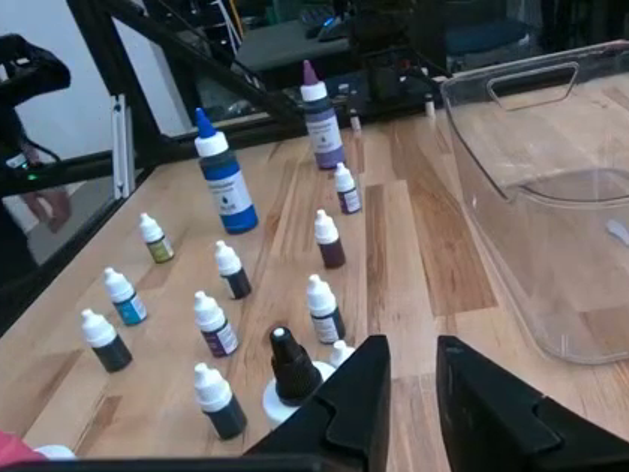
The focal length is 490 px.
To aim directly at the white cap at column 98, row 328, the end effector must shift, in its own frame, down.
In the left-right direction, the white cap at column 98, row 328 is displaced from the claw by 19cm left.
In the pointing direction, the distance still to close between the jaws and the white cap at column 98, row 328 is 19cm.
